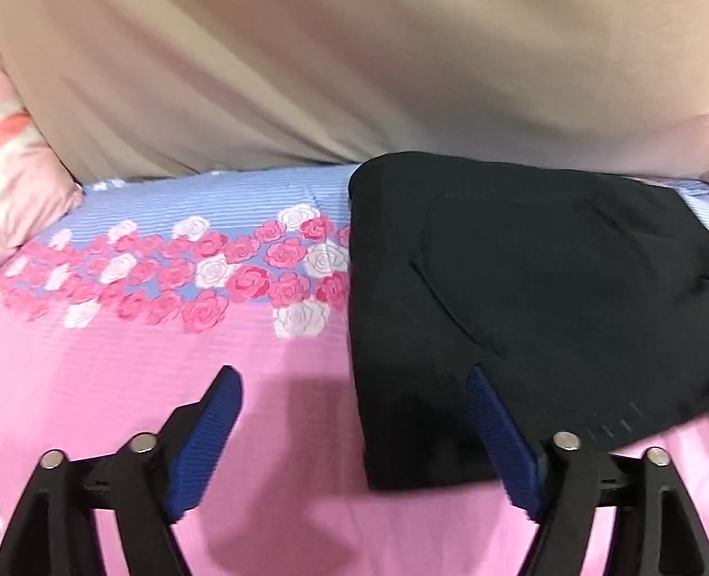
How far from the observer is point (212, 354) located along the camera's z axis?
0.222 m

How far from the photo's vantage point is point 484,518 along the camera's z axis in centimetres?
14.5

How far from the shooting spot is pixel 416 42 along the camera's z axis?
0.765 feet

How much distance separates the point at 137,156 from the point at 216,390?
421 millimetres

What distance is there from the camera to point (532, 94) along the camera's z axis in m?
0.259

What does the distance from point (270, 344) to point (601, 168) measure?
16.27 inches

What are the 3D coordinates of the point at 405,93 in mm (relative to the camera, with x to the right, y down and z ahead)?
(47, -178, 285)

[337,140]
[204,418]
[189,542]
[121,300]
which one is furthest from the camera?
[337,140]

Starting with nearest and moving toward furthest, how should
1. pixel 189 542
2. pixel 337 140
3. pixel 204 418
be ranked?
pixel 204 418 → pixel 189 542 → pixel 337 140

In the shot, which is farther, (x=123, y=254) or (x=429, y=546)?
(x=123, y=254)

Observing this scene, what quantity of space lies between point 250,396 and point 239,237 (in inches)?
6.19

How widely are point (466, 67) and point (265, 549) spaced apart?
368 mm

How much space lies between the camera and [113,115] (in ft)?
1.019

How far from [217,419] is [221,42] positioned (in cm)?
30.8

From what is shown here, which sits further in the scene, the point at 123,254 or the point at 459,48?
the point at 123,254

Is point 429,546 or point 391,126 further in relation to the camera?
point 391,126

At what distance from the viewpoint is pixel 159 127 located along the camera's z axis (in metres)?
0.333

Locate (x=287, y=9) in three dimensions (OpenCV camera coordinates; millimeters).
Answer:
(-53, -222, 212)

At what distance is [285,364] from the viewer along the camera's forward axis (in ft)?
0.710

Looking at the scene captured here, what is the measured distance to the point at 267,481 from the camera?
0.542 feet

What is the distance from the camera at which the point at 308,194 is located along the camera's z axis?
0.339 metres

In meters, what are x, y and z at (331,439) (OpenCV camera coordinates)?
(-0.012, 0.083, 0.181)

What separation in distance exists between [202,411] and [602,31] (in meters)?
0.366
